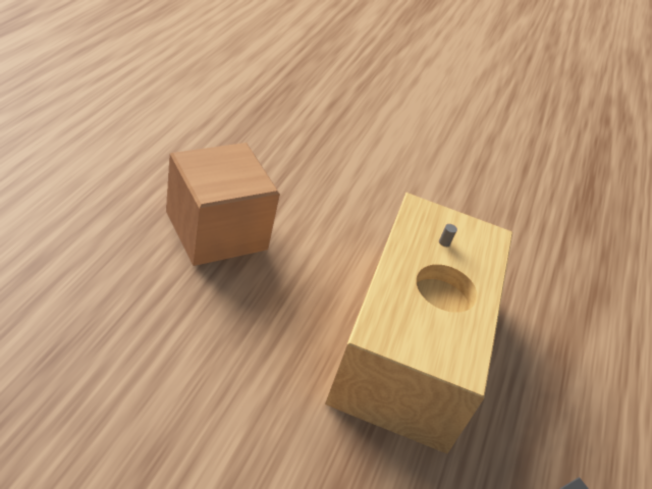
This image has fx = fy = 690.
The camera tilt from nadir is 47°.
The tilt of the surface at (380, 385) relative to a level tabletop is 90°.
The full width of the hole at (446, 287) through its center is 1 in.
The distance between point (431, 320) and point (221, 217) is 3 in.
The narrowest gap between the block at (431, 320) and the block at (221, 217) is 2 in.
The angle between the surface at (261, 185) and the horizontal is 0°.
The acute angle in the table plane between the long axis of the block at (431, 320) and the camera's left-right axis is 72°.
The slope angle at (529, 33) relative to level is 0°.
